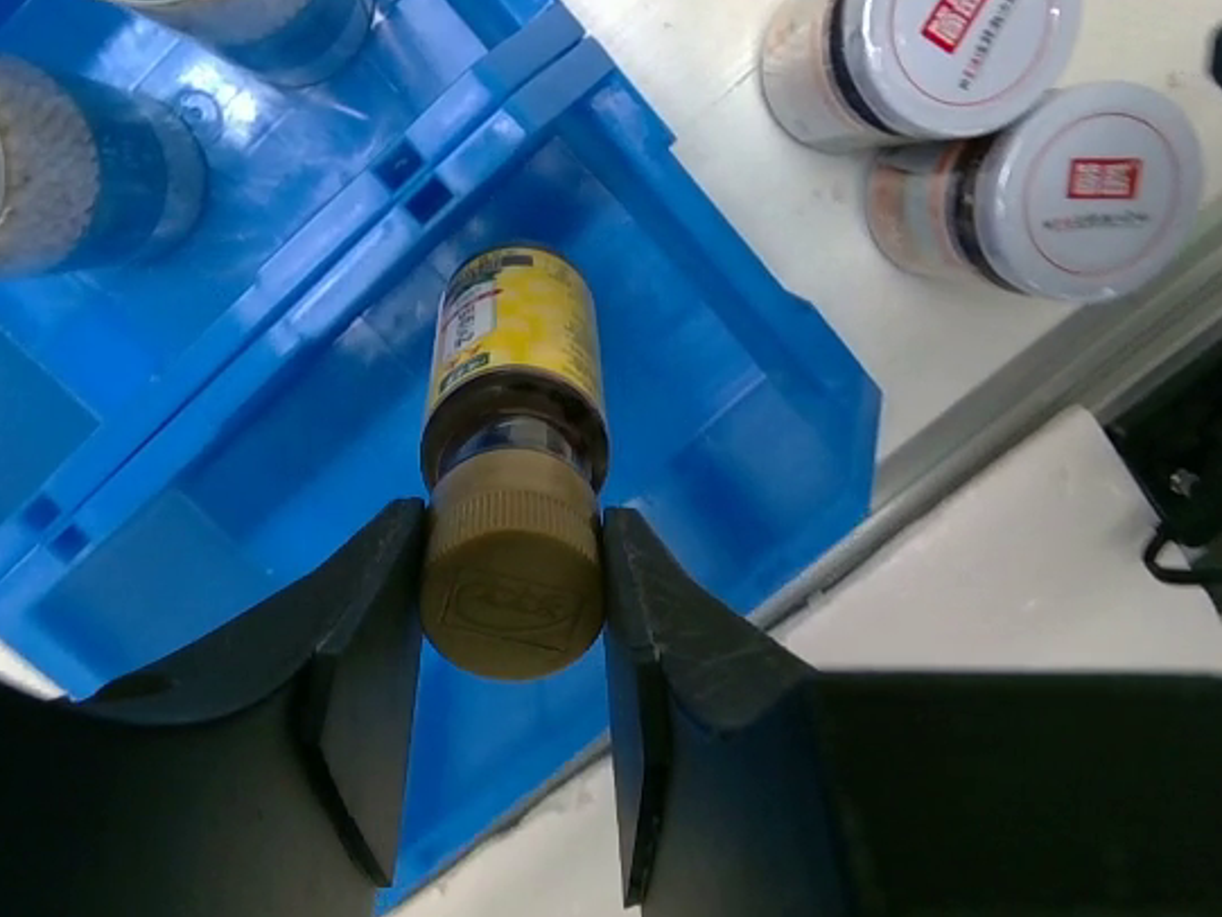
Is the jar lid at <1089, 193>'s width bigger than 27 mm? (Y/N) Y.
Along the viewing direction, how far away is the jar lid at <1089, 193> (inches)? 9.7
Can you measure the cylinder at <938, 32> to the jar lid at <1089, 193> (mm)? 63
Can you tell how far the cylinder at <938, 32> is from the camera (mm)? 235
